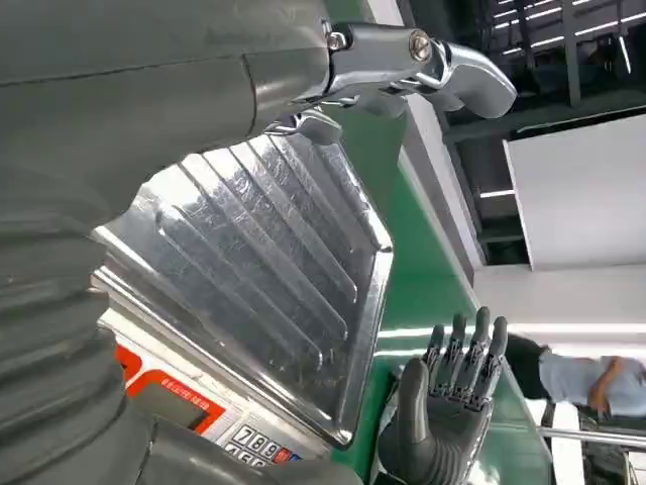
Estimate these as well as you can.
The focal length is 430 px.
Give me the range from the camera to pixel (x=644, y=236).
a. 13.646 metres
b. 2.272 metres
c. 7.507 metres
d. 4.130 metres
b. 2.272 metres
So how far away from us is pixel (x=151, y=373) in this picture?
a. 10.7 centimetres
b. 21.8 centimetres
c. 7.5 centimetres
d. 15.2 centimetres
b. 21.8 centimetres
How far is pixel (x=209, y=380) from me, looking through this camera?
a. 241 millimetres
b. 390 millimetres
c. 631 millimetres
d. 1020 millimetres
a. 241 millimetres
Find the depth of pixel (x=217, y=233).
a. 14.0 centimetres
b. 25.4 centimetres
b. 25.4 centimetres
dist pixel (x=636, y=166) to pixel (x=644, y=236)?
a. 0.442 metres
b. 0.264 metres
a. 0.442 metres
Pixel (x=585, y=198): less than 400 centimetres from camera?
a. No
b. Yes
b. Yes
